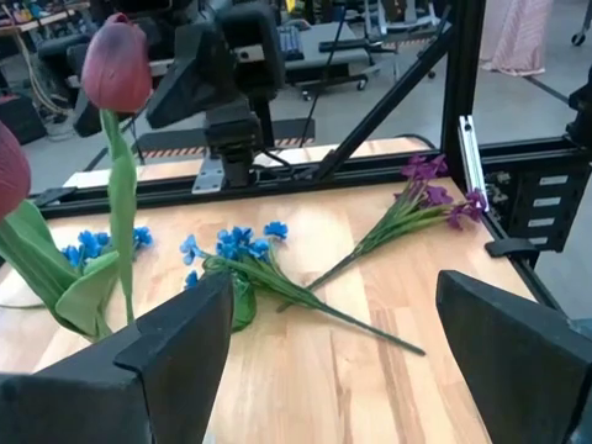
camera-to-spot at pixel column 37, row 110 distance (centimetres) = 374
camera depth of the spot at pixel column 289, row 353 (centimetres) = 42
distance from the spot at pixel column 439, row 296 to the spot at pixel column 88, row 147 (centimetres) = 383
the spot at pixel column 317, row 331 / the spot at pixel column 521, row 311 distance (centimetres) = 38
